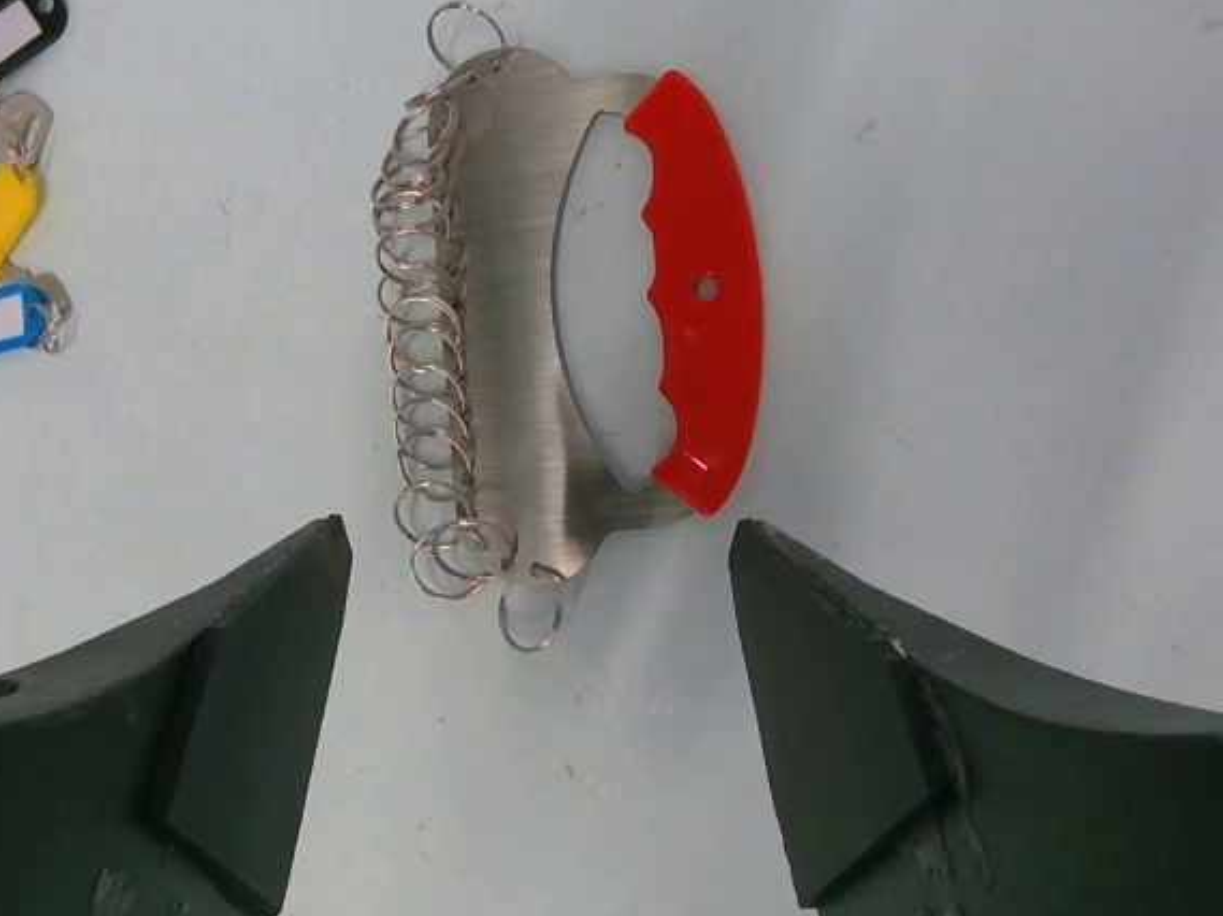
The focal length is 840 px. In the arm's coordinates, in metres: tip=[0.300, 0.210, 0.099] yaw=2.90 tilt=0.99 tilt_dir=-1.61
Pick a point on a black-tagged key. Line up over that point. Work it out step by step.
Black-tagged key: at (16, 24)
Going straight down, the gripper lands at: (629, 525)
Error right in the picture ≈ -0.204 m
Error up in the picture ≈ 0.169 m
Picture right, in the arm's axes = (cos(yaw), sin(yaw)) = (cos(2.90), sin(2.90)) = (-0.971, 0.239)
Picture up, in the arm's axes = (-sin(yaw), cos(yaw)) = (-0.239, -0.971)
Move = error right · picture right + error up · picture up = -0.204 · (-0.971, 0.239) + 0.169 · (-0.239, -0.971) = (0.158, -0.213) m
New position = tip + move = (0.300, 0.210) + (0.158, -0.213) = (0.458, -0.003) m
Distance to move = √(0.158² + (-0.213)²) = 0.265 m
Lined up before moving (within 0.02 m)? 0.265 ≥ 0.02, so no
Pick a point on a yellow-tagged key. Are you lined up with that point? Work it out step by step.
Yellow-tagged key: at (3, 211)
Going straight down, the gripper lands at: (629, 525)
Error right in the picture ≈ -0.212 m
Error up in the picture ≈ 0.106 m
Picture right, in the arm's axes = (cos(yaw), sin(yaw)) = (cos(2.90), sin(2.90)) = (-0.971, 0.239)
Picture up, in the arm's axes = (-sin(yaw), cos(yaw)) = (-0.239, -0.971)
Move = error right · picture right + error up · picture up = -0.212 · (-0.971, 0.239) + 0.106 · (-0.239, -0.971) = (0.181, -0.154) m
New position = tip + move = (0.300, 0.210) + (0.181, -0.154) = (0.481, 0.056) m
Distance to move = √(0.181² + (-0.154)²) = 0.238 m
Lined up (within 0.02 m)? 0.238 ≥ 0.02, so no
